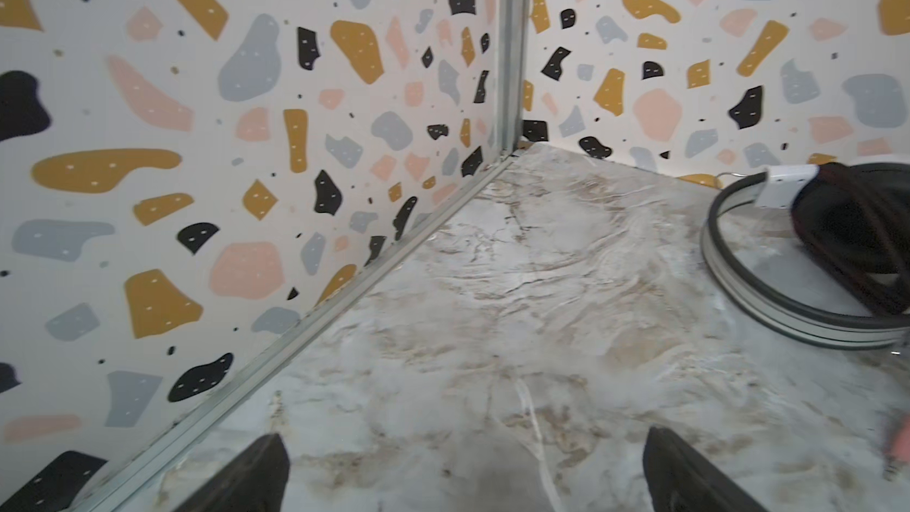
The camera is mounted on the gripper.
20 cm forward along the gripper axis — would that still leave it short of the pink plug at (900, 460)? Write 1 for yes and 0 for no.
0
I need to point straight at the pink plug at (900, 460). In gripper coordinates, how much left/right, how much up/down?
Go 25.3 cm right and 10.9 cm down.
